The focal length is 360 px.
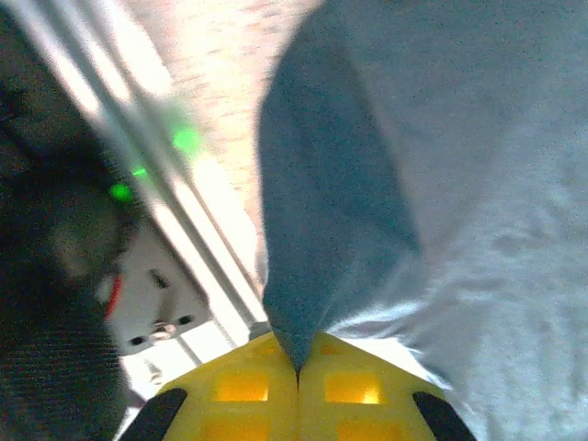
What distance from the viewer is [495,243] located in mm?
249

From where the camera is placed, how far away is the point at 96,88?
0.179m

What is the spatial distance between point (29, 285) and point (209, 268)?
0.147 metres

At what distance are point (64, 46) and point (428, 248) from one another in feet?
0.780

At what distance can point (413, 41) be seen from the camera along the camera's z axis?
0.186 metres

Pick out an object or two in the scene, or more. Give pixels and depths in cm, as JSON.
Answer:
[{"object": "grey cloth", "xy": [340, 193], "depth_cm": 21.8}]

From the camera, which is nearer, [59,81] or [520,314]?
[59,81]

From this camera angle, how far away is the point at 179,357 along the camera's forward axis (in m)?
0.258

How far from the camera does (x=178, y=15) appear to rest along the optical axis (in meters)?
0.169

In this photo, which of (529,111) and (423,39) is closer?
(423,39)

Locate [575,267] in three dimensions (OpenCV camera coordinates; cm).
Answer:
(21.4, 3.6, 26.9)

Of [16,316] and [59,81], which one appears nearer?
[16,316]

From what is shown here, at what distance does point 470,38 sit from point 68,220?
0.704 ft

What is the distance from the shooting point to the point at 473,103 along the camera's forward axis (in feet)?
0.671

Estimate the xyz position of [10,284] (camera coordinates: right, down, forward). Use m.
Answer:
(-0.065, 0.015, 0.081)

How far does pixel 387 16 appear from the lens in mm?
179

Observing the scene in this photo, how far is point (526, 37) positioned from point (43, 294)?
0.246 meters

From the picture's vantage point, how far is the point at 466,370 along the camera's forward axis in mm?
303
